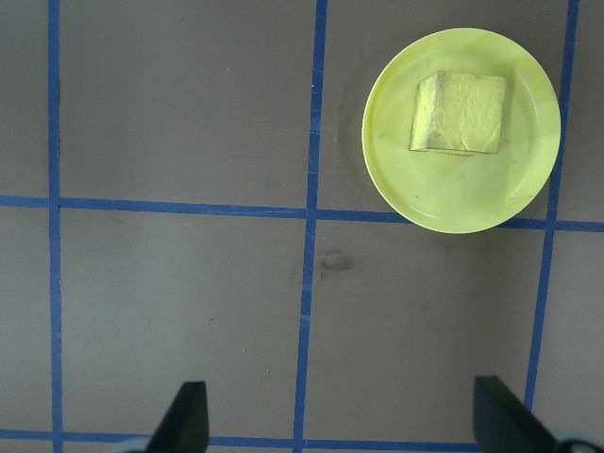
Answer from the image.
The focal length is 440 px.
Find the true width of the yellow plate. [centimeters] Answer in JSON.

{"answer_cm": 18.6}

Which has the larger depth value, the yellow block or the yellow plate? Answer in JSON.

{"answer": "yellow plate"}

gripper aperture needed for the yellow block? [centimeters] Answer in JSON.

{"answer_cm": 7.4}

